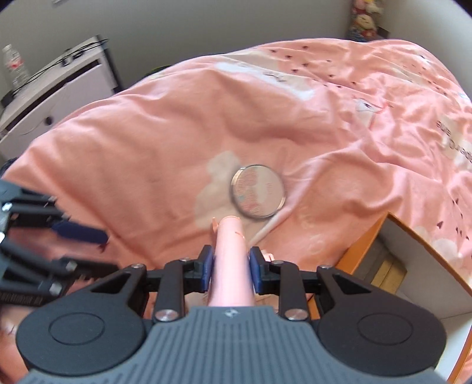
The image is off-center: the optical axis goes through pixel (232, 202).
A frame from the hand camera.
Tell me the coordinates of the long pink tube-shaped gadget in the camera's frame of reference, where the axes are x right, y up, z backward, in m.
(0.000, -0.034, -0.116)
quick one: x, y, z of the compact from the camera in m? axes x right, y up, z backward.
(0.034, 0.009, -0.290)
